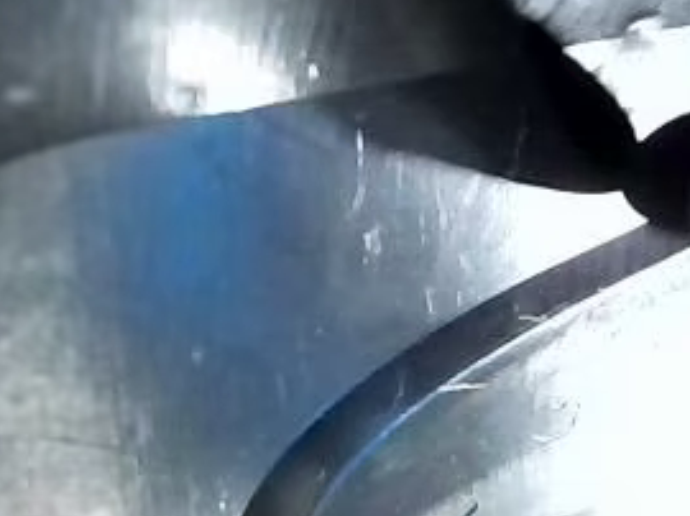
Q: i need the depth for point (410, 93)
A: It's about 7.2 cm away.
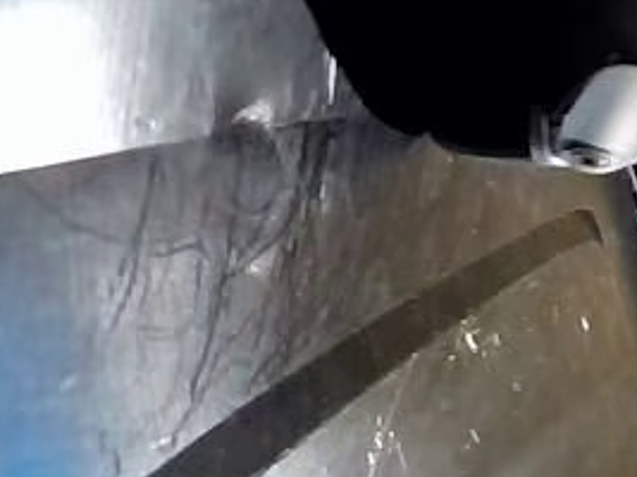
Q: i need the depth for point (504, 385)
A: It's about 11.6 cm away.
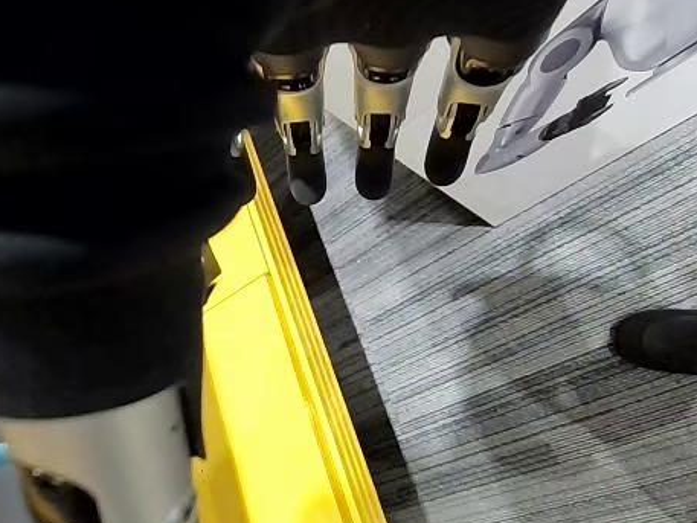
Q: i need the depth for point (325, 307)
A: It's about 72.8 cm away.
